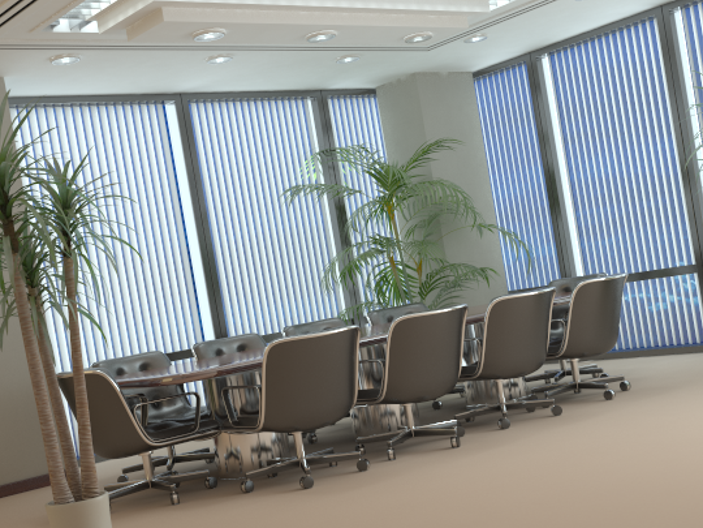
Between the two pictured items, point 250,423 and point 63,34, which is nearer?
point 250,423

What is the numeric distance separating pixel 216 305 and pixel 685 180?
427cm

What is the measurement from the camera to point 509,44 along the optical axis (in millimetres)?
10732

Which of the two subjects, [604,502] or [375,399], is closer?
[604,502]

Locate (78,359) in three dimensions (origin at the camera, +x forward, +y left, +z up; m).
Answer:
(4.62, 1.10, -0.39)

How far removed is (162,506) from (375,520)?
1865 millimetres

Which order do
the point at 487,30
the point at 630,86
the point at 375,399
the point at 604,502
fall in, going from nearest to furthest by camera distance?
the point at 604,502 → the point at 375,399 → the point at 487,30 → the point at 630,86

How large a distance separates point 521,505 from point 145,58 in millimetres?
5122

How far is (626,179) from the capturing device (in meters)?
10.7

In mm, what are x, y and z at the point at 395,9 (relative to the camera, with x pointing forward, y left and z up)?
(8170, -305, 1778)

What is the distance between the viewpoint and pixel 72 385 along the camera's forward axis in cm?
657

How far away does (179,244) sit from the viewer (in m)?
10.3

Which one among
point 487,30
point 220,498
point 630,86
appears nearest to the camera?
point 220,498

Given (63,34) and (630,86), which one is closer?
(63,34)

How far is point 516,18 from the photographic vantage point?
9.65 metres

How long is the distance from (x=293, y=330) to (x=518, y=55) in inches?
158

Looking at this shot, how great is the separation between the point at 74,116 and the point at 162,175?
0.93 metres

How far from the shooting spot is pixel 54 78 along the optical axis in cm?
892

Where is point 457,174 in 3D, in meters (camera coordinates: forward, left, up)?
(11.50, -1.05, 0.89)

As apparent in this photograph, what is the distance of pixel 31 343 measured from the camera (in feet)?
14.8

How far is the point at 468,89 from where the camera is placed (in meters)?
11.7

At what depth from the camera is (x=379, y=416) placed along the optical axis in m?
7.91

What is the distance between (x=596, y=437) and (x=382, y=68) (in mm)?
5266
